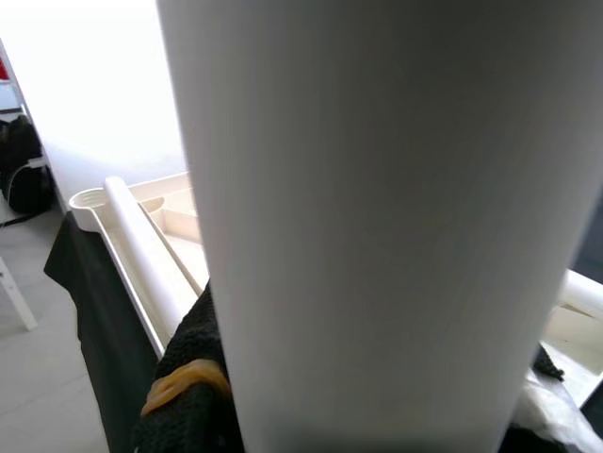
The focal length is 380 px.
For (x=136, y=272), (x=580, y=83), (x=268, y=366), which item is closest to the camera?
(x=580, y=83)

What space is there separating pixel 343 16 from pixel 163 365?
61 mm

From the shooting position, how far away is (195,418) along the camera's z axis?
61mm

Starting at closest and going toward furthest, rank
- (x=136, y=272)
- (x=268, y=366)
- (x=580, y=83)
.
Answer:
1. (x=580, y=83)
2. (x=268, y=366)
3. (x=136, y=272)

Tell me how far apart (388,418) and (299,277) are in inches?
1.07

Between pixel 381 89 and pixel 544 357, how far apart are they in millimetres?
61

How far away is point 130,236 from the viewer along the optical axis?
14.65 inches

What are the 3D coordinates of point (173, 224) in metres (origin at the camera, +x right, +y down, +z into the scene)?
(-0.142, 0.001, 0.431)

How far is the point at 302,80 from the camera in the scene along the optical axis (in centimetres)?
3.7

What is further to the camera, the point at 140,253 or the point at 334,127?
the point at 140,253

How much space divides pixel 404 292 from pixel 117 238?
1.340 ft

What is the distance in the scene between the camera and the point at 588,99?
0.123ft

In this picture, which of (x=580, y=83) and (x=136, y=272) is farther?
(x=136, y=272)

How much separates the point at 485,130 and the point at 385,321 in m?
0.03

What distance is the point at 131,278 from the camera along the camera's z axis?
345 millimetres

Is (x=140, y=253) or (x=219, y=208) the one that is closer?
(x=219, y=208)

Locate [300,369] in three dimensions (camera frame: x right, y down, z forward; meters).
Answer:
(0.000, 0.021, 0.055)

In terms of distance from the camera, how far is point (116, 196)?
42.4 cm

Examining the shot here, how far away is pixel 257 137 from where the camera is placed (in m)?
0.04

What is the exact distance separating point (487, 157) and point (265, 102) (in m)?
0.02

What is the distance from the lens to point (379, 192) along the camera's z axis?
0.134 ft

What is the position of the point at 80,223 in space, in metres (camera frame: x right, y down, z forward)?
(-0.255, 0.000, 0.445)

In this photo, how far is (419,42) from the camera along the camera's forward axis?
34 mm
